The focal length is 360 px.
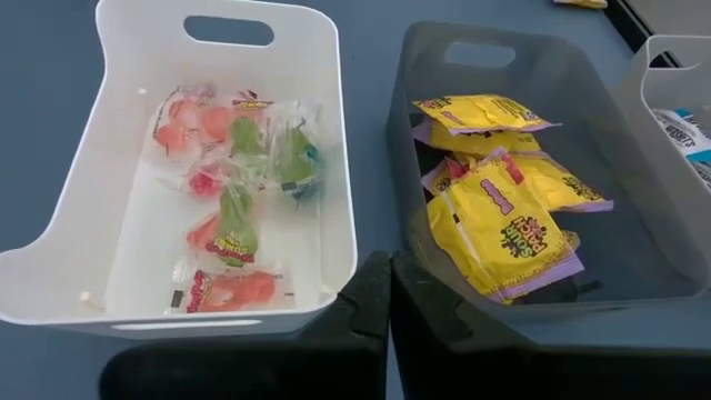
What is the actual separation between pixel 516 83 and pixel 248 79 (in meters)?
0.21

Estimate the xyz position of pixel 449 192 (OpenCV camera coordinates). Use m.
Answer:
(0.057, -0.007, 0.227)

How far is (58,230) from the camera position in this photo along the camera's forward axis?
0.16 metres

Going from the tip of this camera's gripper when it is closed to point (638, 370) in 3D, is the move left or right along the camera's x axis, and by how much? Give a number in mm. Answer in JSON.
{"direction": "right", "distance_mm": 18}

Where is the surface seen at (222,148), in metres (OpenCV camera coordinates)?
(-0.085, -0.035, 0.228)

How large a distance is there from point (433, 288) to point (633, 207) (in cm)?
29.7

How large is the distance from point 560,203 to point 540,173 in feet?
0.08

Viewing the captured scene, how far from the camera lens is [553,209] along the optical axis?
0.722ft

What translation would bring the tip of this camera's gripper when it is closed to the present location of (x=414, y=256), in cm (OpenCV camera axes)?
(2.5, 1.4, 11.6)

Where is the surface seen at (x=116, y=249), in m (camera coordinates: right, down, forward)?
(-0.142, 0.027, 0.211)

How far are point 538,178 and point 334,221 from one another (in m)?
0.14

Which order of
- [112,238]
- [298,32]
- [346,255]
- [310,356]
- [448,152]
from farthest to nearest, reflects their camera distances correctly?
[448,152], [298,32], [112,238], [346,255], [310,356]

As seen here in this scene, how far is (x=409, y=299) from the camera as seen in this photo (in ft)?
0.26

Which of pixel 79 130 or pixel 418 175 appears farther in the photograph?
pixel 79 130

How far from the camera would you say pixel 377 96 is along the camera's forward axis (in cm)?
31.5

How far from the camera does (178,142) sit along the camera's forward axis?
234 millimetres

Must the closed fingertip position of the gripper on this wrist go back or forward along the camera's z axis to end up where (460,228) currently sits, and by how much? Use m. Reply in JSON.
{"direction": "forward", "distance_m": 0.108}

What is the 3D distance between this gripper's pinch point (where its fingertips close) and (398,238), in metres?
0.14

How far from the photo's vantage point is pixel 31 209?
218mm

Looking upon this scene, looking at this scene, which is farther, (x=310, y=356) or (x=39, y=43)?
(x=39, y=43)

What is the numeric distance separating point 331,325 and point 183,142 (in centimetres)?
21.1

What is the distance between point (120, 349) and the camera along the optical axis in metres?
0.19

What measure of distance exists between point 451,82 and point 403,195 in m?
0.10

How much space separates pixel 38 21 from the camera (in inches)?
11.42

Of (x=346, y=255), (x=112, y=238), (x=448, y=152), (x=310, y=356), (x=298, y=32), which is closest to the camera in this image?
(x=310, y=356)

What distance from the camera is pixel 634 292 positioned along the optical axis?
0.26 m

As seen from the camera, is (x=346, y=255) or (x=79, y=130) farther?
(x=79, y=130)
